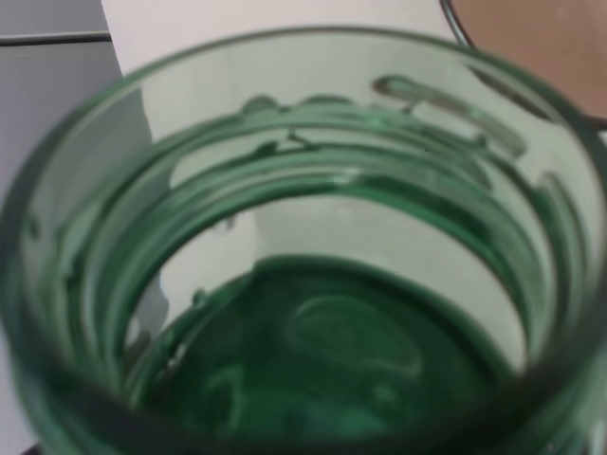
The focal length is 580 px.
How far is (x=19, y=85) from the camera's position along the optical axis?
1.409 ft

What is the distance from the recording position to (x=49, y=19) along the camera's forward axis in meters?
0.44

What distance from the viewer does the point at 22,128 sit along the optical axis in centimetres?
42.9

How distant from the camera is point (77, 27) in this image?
1.495 feet

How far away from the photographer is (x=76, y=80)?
0.46m

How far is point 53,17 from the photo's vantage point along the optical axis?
17.51 inches

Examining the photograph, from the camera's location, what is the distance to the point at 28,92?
0.43 m

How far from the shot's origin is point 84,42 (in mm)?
461
